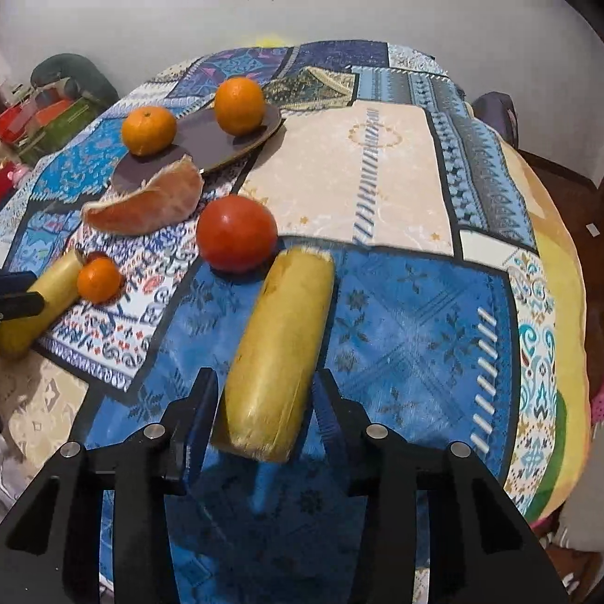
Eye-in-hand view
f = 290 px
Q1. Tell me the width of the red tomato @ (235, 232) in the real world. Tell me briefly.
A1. Somewhere near 4.8 cm.

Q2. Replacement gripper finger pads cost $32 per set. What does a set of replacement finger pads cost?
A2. A set costs $32.

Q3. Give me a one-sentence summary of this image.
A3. A black two-finger gripper is positioned around a yellow cylindrical piece of food on a table with a colourful patterned cloth, with other fruit nearby.

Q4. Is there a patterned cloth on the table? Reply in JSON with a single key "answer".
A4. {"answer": "yes"}

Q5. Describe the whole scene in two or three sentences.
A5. A table covered with a patchwork-patterned cloth in blue, beige and white holds a tomato, a yellow cylindrical food item, a peeled citrus segment and some small orange fruits, two of them by a dark plate. Black gripper fingers reach in from the bottom, and another dark gripper tip is at the left edge near a second yellow item. Behind the table is a plain light wall, with some clutter off to the left.

